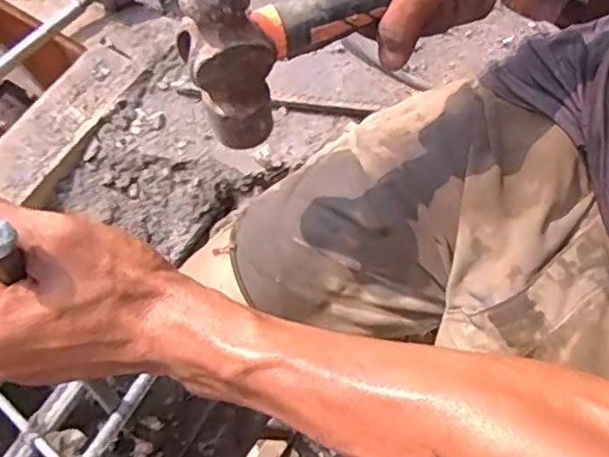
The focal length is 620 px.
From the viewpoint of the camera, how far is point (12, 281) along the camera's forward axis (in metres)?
0.310

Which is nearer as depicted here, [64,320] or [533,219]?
[64,320]

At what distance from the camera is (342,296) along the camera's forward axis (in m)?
0.466

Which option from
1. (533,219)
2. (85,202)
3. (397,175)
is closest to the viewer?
(533,219)

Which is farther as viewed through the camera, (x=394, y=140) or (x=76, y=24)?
(x=76, y=24)

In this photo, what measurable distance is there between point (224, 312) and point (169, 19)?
44.8cm

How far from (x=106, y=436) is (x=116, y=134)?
0.271 m

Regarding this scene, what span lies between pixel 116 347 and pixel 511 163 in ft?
0.896

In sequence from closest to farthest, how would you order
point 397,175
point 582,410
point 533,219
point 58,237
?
point 582,410, point 58,237, point 533,219, point 397,175

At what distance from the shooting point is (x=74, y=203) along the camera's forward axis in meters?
0.634

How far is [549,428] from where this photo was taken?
25.5 cm

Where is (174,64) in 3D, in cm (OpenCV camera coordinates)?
(-12.6, -16.5, 64.7)

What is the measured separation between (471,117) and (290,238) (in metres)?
0.161

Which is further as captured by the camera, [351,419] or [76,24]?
[76,24]

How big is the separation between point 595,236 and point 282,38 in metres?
0.239

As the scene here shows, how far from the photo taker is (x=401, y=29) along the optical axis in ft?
1.148

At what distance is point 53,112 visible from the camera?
642mm

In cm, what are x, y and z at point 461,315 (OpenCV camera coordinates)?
(11.3, 6.2, 43.8)

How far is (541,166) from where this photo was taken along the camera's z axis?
40.6 centimetres

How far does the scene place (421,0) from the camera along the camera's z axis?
0.337 m

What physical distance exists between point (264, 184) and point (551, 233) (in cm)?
29.8

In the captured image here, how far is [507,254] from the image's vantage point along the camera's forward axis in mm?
409

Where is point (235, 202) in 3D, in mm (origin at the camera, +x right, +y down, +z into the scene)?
(-64, -26, 624)
